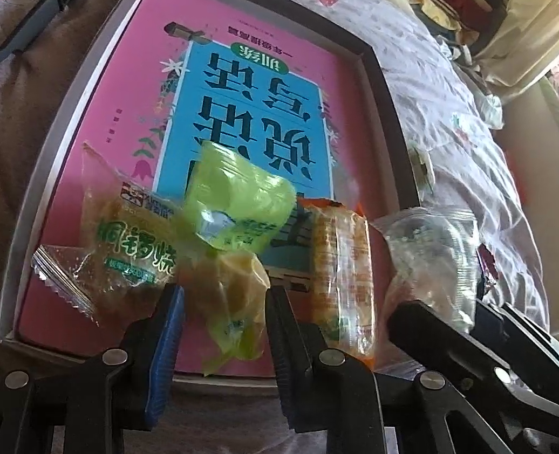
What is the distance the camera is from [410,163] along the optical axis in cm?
24.1

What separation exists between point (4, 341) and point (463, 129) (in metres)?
0.55

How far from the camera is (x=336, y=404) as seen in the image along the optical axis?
6.9cm

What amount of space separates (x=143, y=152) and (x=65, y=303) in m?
0.09

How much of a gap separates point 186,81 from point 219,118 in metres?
0.03

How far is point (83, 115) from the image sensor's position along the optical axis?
0.484 feet

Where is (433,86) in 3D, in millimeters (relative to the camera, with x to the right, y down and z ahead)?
(246, -210, 445)

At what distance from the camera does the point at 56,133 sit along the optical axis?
117 millimetres

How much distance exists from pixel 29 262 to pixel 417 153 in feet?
0.89

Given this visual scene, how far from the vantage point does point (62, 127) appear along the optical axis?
12.3 centimetres

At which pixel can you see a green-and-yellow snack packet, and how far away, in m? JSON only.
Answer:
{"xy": [236, 211], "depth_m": 0.121}

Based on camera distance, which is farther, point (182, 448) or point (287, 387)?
point (182, 448)

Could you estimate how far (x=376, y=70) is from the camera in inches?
11.42

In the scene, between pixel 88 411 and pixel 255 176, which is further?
pixel 255 176

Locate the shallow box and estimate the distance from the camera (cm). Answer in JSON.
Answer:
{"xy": [63, 141], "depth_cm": 12.8}

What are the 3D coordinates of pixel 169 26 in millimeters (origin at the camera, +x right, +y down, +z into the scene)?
(-77, -149, 204)

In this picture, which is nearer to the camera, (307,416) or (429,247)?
(307,416)

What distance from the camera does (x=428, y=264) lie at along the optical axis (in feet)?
0.39

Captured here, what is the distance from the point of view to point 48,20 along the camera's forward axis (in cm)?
15.3
